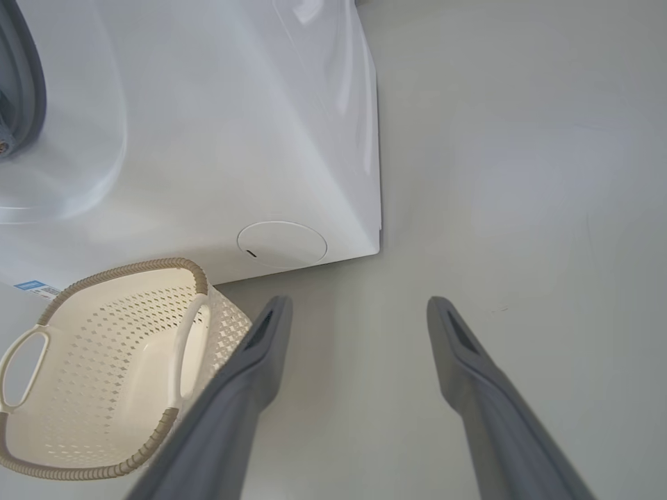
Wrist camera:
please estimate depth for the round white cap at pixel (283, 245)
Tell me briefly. 405mm.
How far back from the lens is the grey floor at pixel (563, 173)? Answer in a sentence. It's about 377mm away.
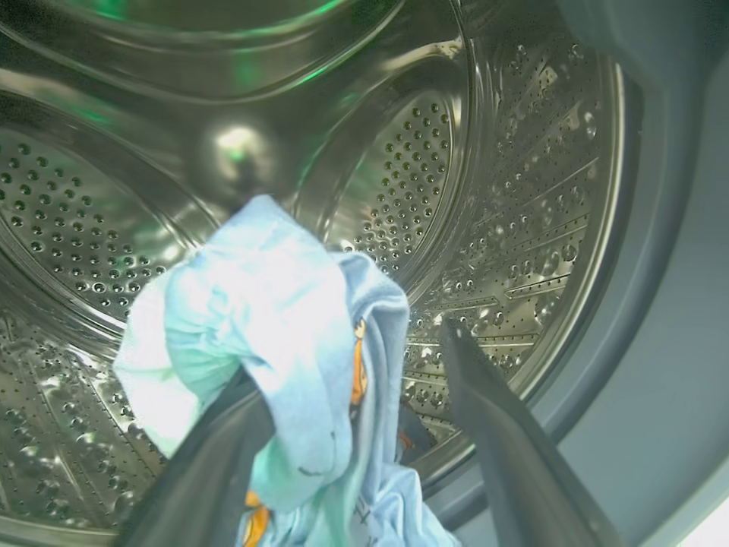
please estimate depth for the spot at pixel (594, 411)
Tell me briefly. 158mm.
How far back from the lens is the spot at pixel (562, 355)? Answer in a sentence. It's about 173mm away.
